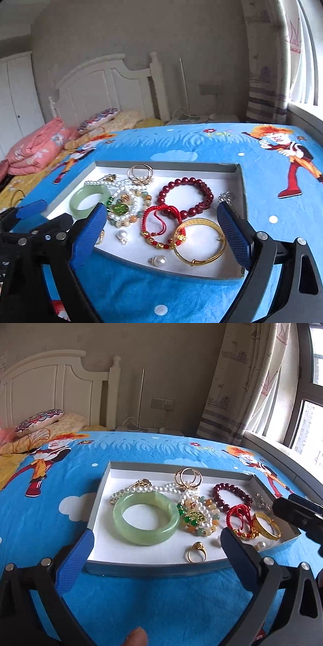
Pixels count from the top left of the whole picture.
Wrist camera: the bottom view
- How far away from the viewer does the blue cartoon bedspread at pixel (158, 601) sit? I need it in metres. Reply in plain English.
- The distance from the camera to the blue cartoon bedspread at pixel (158, 601) is 0.108 m.
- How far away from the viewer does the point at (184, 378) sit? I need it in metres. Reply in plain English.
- The distance from the camera to the point at (184, 378) is 0.957 m.
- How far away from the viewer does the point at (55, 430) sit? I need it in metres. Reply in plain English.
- The distance from the camera to the point at (55, 430) is 0.686 m.
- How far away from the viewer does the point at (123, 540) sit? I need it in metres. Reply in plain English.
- The distance from the camera to the point at (123, 540) is 0.157 m.
